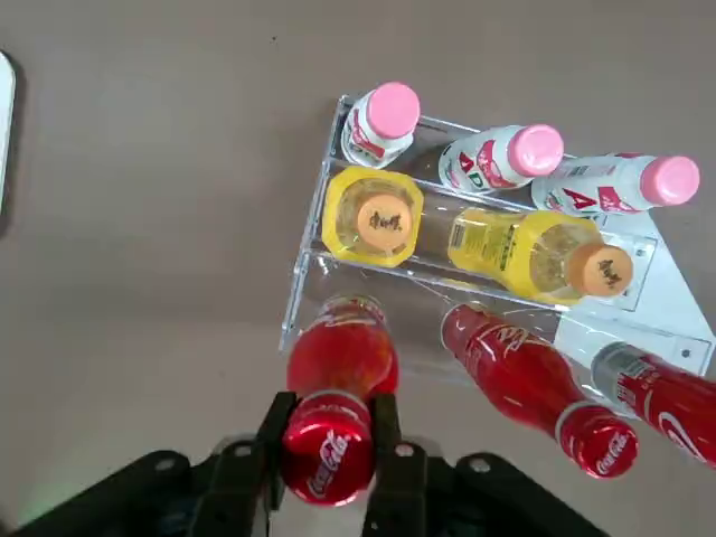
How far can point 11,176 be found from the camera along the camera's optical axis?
1.615 ft

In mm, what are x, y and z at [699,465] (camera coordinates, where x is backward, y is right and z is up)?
(-614, 484, -273)

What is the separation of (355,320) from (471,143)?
26.9cm

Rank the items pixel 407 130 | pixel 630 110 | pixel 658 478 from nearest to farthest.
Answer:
pixel 407 130, pixel 630 110, pixel 658 478

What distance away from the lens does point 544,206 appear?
50.4 centimetres

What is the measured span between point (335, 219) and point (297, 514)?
488 mm

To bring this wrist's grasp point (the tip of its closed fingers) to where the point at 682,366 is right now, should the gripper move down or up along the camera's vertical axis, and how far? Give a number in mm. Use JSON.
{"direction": "down", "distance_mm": 27}

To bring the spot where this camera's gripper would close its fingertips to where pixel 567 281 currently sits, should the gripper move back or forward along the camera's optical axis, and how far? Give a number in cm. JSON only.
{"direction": "forward", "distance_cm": 10.3}

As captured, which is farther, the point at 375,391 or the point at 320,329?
the point at 320,329

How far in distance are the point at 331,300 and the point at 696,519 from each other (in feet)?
2.30

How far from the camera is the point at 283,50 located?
491 millimetres

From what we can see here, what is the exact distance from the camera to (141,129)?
1.621ft

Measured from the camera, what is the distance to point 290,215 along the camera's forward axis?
1.708 ft

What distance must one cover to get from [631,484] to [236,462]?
0.71 metres

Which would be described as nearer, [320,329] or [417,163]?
[320,329]

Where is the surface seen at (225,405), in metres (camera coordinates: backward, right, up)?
(-0.553, -0.172, -0.167)

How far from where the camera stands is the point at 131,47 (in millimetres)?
480

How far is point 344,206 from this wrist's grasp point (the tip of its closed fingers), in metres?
0.13

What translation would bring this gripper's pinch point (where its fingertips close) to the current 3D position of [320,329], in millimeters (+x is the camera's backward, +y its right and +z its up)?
(-49, -10, 25)

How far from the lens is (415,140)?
1.685 feet

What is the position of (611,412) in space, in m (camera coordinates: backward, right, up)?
(-0.195, 0.114, -0.062)

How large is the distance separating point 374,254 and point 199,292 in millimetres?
333

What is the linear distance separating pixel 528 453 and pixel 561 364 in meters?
0.43

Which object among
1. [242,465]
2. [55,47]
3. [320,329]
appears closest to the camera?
[242,465]

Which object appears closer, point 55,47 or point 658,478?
point 55,47

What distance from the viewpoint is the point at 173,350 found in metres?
0.54

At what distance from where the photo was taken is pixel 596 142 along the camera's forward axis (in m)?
0.53
